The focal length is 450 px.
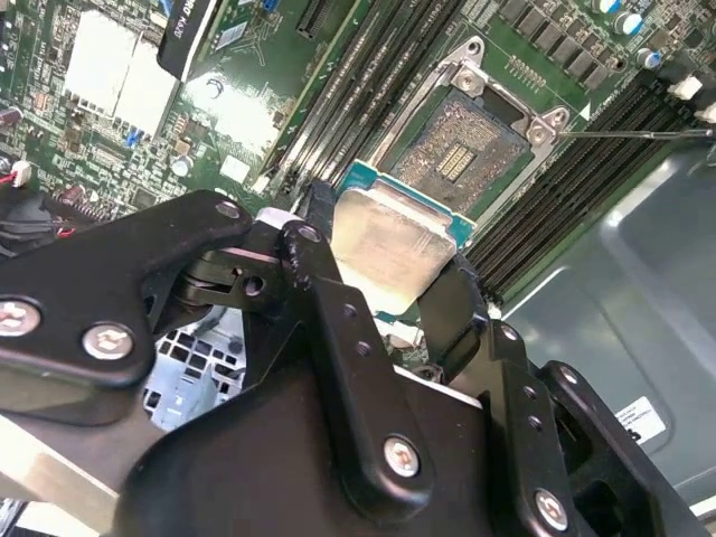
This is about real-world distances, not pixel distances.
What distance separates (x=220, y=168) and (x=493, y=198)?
14.9cm

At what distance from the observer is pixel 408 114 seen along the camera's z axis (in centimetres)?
21.8

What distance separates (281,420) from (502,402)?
46 mm

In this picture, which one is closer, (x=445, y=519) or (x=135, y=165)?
(x=445, y=519)

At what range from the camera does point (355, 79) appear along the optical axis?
20.8 cm

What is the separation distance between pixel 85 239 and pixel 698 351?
0.21 meters

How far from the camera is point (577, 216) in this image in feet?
0.81

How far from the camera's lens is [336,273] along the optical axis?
0.328 feet

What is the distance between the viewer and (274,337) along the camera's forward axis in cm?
9.8

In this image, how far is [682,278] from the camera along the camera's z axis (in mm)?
195

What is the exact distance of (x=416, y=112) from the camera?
21.7cm

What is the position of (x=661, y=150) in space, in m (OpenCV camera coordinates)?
(0.158, -0.060, 0.226)

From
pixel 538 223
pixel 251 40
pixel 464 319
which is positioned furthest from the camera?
pixel 538 223

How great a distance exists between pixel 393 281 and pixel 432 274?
0.01 metres

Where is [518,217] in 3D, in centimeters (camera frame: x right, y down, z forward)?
(9.1, -2.7, 24.9)

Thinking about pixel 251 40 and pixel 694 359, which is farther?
pixel 251 40

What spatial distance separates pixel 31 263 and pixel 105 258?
0.01m

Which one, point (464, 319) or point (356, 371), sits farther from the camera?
point (464, 319)

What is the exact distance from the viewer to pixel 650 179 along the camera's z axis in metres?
0.23

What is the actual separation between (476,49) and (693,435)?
0.592ft

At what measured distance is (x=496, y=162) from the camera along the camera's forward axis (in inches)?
9.05

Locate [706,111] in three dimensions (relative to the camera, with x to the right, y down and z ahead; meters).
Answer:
(0.159, -0.070, 0.199)

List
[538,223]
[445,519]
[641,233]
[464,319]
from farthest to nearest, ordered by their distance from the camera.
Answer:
[538,223] → [641,233] → [464,319] → [445,519]
